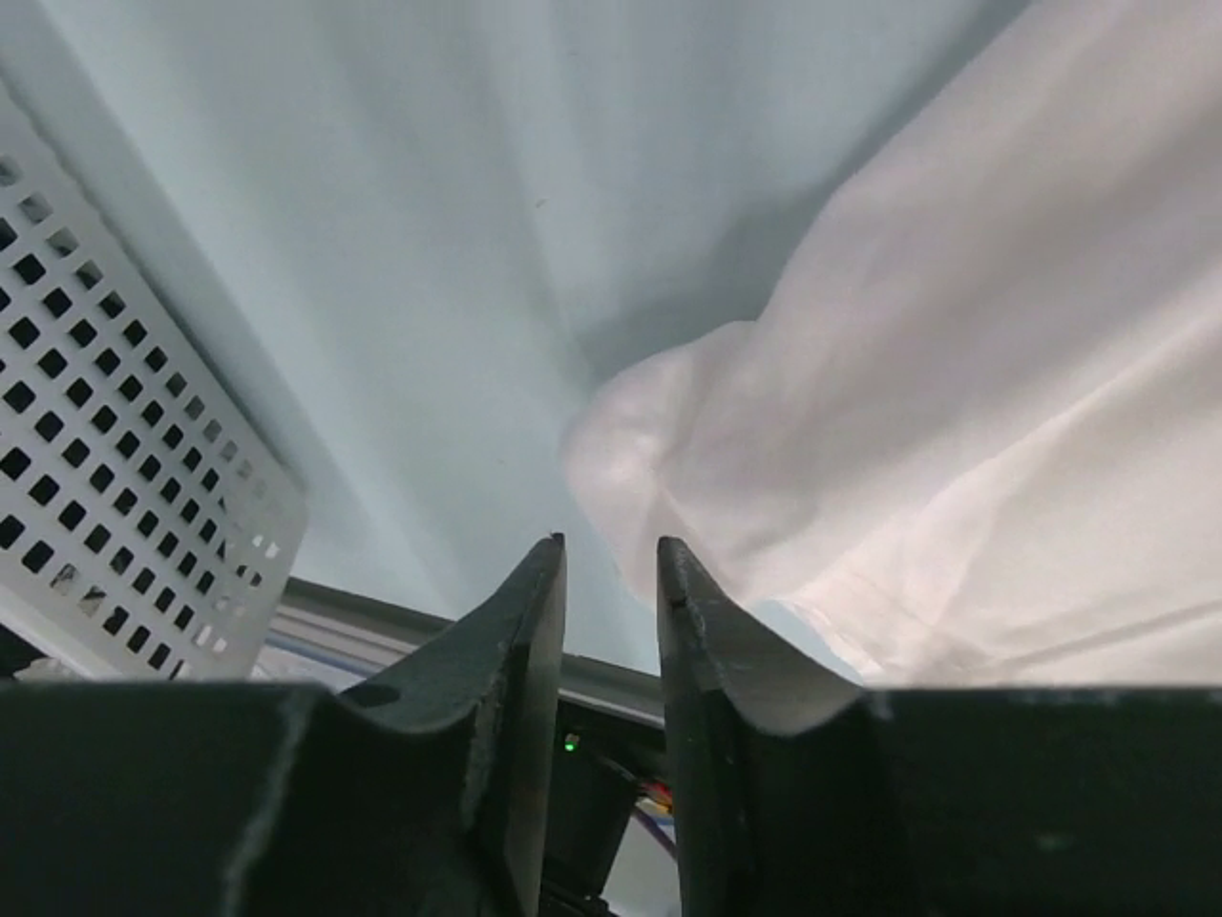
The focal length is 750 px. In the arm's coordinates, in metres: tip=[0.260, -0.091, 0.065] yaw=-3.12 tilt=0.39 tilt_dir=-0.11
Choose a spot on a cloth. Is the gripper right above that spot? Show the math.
Cloth: at (955, 421)
Where the gripper would land: (669, 431)
Offset right in the picture: about 0.056 m
Offset up in the picture: about 0.024 m
Picture right, in the arm's axes = (cos(yaw), sin(yaw)) = (cos(-3.12), sin(-3.12)) = (-1.000, -0.022)
Picture up, in the arm's axes = (-sin(yaw), cos(yaw)) = (0.022, -1.000)
Move = offset right * picture right + offset up * picture up = 0.056 * (-1.000, -0.022) + 0.024 * (0.022, -1.000) = (-0.055, -0.025) m
Goal = tip + move = (0.260, -0.091) + (-0.055, -0.025) = (0.205, -0.116) m
Distance to move = sqrt((-0.055)^2 + (-0.025)^2) = 0.060 m
Lined up (within 0.02 m)? 0.060 >= 0.02, so no
